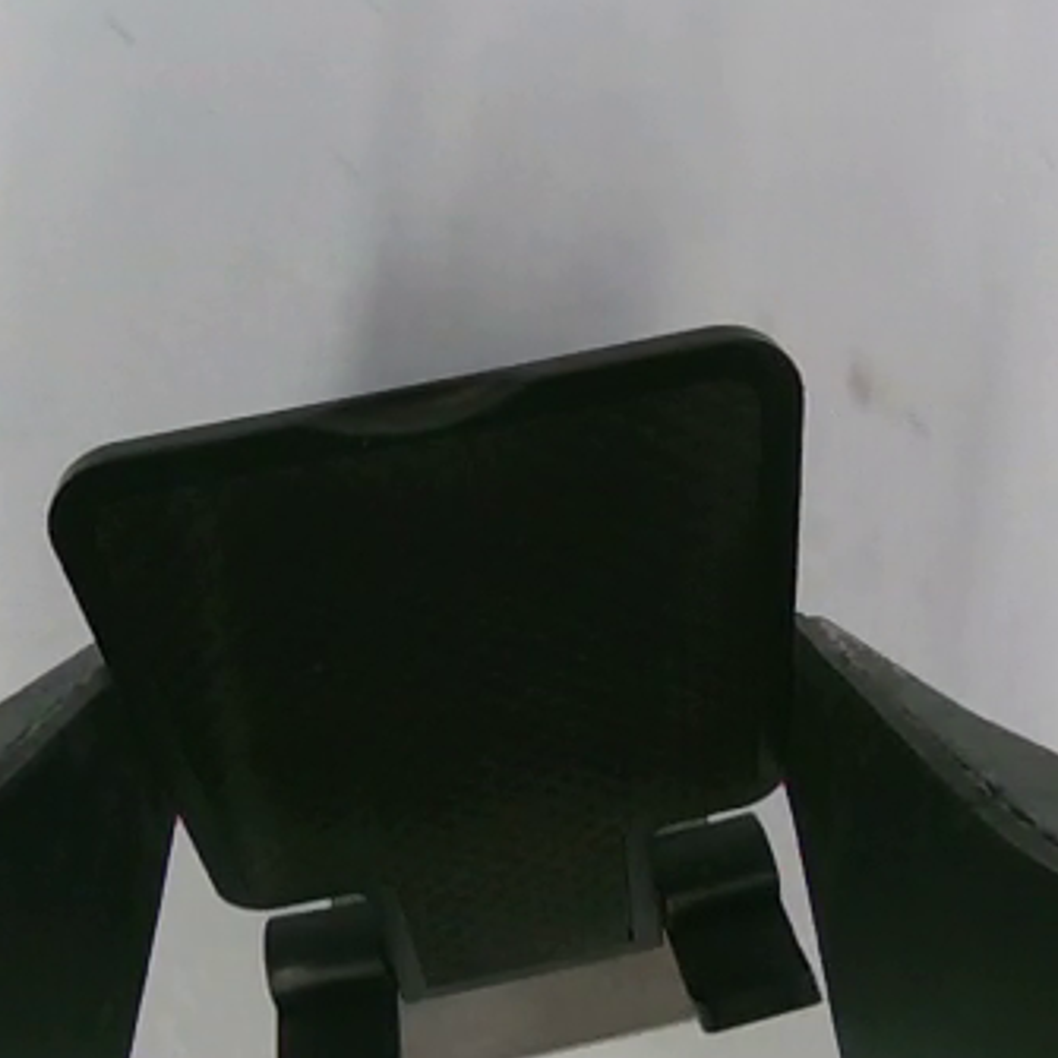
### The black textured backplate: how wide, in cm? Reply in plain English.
Close to 6.8 centimeters.

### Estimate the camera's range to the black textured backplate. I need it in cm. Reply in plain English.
It's roughly 12.7 centimeters from the lens.

